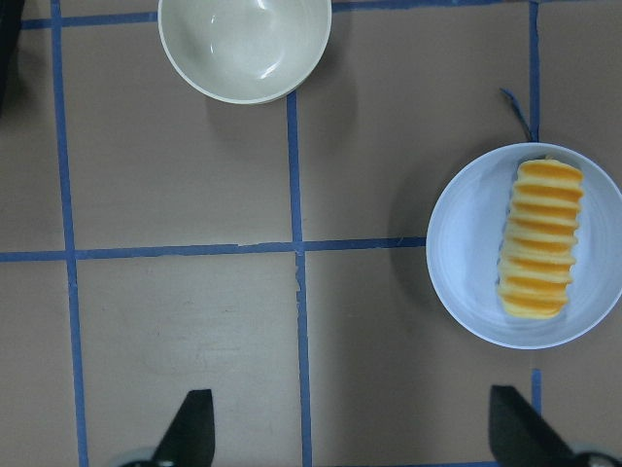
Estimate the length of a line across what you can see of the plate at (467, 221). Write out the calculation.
Real span ≈ 20.0 cm
Edges: (524, 143), (524, 348)
Span in pixels = 348 - 143 = 205 px
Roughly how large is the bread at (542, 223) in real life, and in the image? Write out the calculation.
Real span ≈ 14.9 cm
Edges: (528, 317), (552, 159)
Span in pixels = sqrt((552 - 528)^2 + (317 - 159)^2) = 160 px
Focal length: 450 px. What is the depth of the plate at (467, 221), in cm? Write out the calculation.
Depth = focal length * real span / span in pixels = 450 * 20.0 / 205 = 43.9 cm
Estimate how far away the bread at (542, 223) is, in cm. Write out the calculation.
Depth = focal length * real span / span in pixels = 450 * 14.9 / 160 = 41.9 cm
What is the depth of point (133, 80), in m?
0.463
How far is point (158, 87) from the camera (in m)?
0.463
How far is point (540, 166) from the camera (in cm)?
42.0
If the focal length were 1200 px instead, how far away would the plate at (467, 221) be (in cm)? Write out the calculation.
Depth = focal length * real span / span in pixels = 1200 * 20.0 / 205 = 117.1 cm
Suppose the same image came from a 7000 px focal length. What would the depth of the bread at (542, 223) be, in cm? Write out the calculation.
Depth = focal length * real span / span in pixels = 7000 * 14.9 / 160 = 651.9 cm
